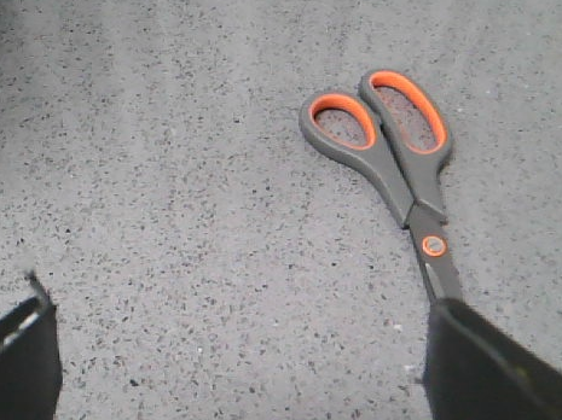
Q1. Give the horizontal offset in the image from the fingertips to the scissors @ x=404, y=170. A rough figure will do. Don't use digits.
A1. eight centimetres to the right

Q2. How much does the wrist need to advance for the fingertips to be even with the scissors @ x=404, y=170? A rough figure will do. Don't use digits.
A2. nineteen centimetres

